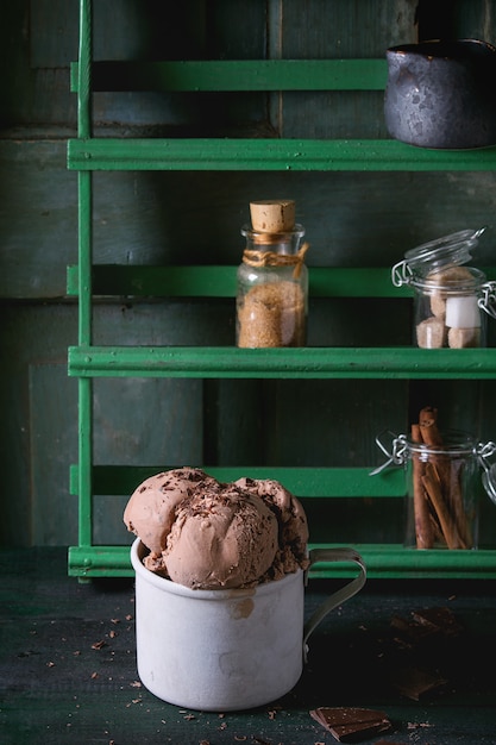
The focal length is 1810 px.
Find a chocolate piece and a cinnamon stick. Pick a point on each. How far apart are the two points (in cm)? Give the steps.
Chocolate piece: pixel (351, 722), depth ~ 101.4 cm
Cinnamon stick: pixel (441, 486), depth ~ 117.6 cm
Offset across the image ~ 14.0 cm
Depth offset = 117.6 - 101.4 = 16.2 cm
Total distance = sqrt(offset across the image**2 + depth offset**2) = sqrt(14.0**2 + 16.2**2) = 21.4 cm
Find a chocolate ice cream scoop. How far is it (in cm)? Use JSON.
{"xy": [221, 539], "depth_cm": 99.8}
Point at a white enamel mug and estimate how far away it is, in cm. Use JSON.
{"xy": [226, 636], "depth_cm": 101.3}
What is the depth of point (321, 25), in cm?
121.0
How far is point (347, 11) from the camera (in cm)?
120.8
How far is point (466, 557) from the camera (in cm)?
117.0
